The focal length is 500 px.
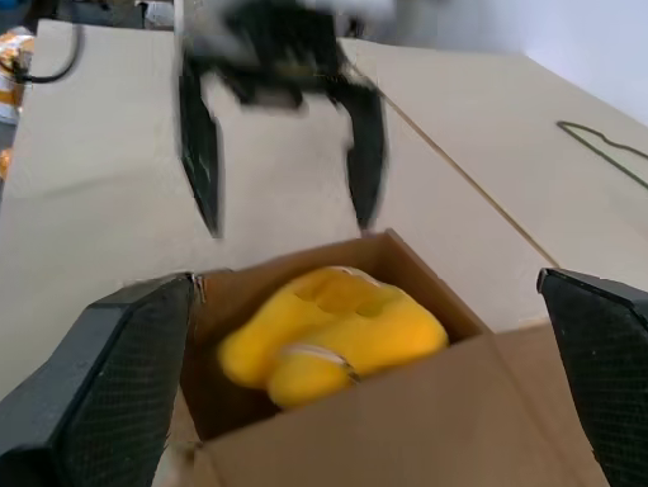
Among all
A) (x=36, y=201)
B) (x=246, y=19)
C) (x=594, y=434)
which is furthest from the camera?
(x=36, y=201)

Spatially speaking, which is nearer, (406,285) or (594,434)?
(594,434)

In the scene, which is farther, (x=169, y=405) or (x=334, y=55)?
(x=334, y=55)

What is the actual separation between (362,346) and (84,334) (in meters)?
0.144

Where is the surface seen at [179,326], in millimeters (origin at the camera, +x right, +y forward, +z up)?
(-27, 94, -16)

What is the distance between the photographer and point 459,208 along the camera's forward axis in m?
0.417

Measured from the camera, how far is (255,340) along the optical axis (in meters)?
0.220

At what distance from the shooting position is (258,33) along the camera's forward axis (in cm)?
20.3

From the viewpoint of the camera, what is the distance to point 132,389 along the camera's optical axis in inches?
2.83

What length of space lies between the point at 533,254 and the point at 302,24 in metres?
0.265

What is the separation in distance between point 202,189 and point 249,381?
0.274 ft

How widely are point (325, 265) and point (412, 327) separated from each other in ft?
0.211

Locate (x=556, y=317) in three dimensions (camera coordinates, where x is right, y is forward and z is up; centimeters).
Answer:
(4.6, 9.6, -1.5)

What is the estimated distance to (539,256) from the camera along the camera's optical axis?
0.380 meters

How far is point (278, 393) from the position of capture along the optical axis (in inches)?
7.79

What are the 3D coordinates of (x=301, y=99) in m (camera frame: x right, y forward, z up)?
(-0.010, 0.229, 0.065)

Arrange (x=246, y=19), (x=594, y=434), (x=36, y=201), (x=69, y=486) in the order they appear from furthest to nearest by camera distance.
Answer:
1. (x=36, y=201)
2. (x=246, y=19)
3. (x=594, y=434)
4. (x=69, y=486)

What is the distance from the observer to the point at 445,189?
437 mm

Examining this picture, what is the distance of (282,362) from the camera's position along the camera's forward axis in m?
0.209

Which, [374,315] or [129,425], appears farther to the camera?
[374,315]

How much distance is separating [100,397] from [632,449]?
74mm

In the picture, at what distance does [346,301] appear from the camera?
0.747 feet
